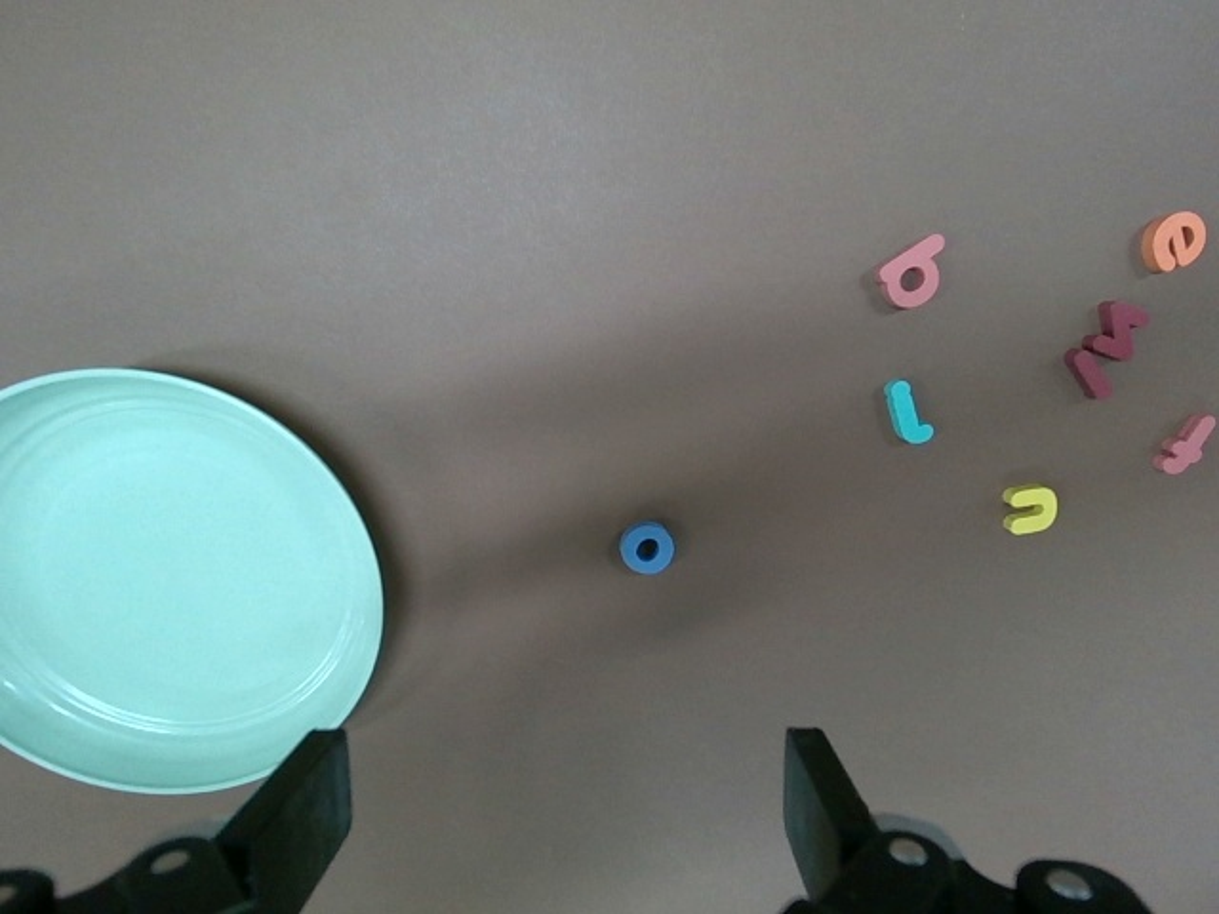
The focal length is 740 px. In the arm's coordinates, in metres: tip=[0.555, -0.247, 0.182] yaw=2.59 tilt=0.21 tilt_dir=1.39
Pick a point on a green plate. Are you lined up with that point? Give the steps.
Green plate: at (193, 608)
Spot straight below the gripper: (560, 486)
Offset right in the picture ~ -0.171 m
Offset up in the picture ~ -0.049 m
Picture right, in the arm's axes = (cos(yaw), sin(yaw)) = (cos(2.59), sin(2.59)) = (-0.852, 0.524)
Picture up, in the arm's axes = (-sin(yaw), cos(yaw)) = (-0.524, -0.852)
Move = offset right * picture right + offset up * picture up = -0.171 * (-0.852, 0.524) + (-0.049) * (-0.524, -0.852) = (0.171, -0.048) m
Goal = tip + move = (0.555, -0.247) + (0.171, -0.048) = (0.726, -0.295) m
Distance to move = sqrt(0.171**2 + (-0.048)**2) = 0.178 m
Lined up (within 0.02 m)? 0.178 >= 0.02, so no
